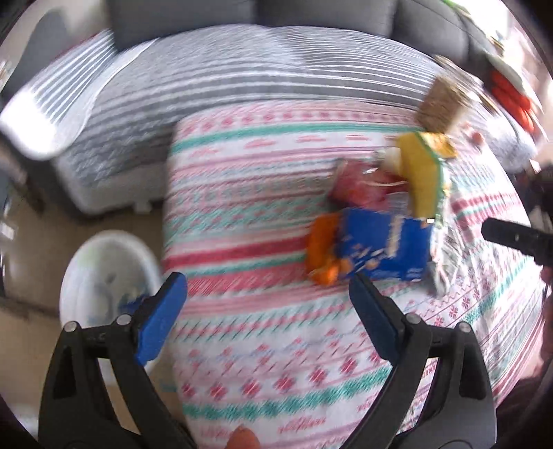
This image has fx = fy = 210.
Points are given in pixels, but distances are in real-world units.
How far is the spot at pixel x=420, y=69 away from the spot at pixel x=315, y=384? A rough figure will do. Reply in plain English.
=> The distance of the spot at pixel x=420, y=69 from the spot at pixel x=315, y=384 is about 68 cm.
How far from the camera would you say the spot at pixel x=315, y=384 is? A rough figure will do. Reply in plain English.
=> In this image, the depth of the spot at pixel x=315, y=384 is roughly 13 cm.
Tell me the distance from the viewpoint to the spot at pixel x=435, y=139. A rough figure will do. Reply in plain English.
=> The picture puts the spot at pixel x=435, y=139 at a depth of 26 cm.
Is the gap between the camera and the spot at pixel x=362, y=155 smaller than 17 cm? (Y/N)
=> N.
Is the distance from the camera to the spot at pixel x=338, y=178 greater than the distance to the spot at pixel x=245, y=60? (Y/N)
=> N.
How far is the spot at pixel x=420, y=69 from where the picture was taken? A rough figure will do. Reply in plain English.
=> From the lens, the spot at pixel x=420, y=69 is about 35 cm away.
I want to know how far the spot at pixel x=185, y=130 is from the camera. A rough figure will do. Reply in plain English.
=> The distance from the camera to the spot at pixel x=185, y=130 is 27 cm.
